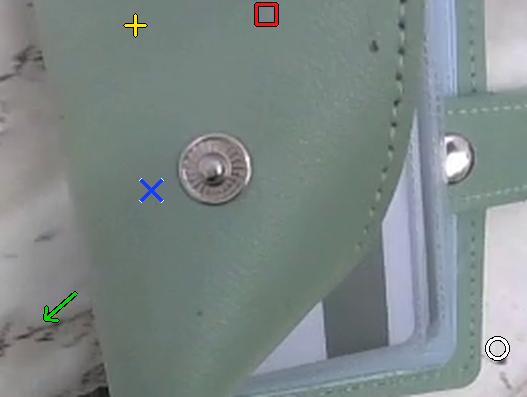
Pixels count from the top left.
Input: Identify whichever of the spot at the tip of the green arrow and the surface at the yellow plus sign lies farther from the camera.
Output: spot at the tip of the green arrow
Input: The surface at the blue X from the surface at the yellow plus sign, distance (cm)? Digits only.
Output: 2.0
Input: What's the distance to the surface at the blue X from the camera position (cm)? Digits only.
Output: 9.9
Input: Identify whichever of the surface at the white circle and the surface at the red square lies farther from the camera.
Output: surface at the white circle
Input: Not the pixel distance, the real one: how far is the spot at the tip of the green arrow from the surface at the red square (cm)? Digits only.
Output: 7.8
